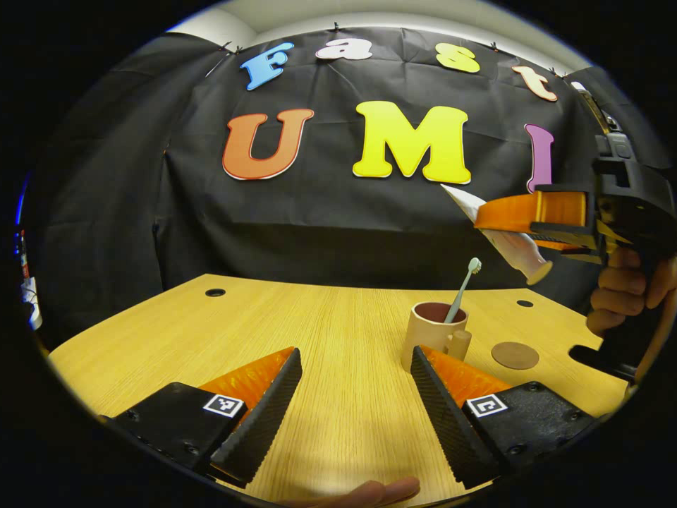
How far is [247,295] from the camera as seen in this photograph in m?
0.477

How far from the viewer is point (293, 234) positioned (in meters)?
0.590

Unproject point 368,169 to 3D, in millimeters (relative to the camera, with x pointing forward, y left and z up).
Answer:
(555, -75, 254)

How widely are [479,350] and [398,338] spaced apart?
13.8 centimetres

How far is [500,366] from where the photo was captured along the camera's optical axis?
0.221 meters

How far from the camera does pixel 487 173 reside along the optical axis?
50.1 cm

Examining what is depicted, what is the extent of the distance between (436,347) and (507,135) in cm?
72.3

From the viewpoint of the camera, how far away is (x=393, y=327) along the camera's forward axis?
1.195 ft

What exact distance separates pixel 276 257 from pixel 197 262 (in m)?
0.286

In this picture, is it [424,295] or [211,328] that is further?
[424,295]

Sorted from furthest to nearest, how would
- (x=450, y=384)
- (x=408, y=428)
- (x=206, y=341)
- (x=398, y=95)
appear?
1. (x=398, y=95)
2. (x=206, y=341)
3. (x=408, y=428)
4. (x=450, y=384)

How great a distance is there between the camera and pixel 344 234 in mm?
577

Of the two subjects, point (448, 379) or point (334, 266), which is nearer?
point (448, 379)

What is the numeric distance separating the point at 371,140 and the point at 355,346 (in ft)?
1.859

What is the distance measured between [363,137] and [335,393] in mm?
646

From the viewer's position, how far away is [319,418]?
16.6cm

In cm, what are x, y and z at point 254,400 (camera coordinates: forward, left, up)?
(7.9, 4.1, -7.6)

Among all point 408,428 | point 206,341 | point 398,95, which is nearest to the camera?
point 408,428

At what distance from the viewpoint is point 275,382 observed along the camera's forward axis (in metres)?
0.096

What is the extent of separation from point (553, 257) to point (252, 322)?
35.15 inches

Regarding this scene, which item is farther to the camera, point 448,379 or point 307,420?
point 307,420

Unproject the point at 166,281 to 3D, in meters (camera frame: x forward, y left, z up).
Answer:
(0.594, 0.585, -0.096)

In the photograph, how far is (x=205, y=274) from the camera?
59.9 centimetres
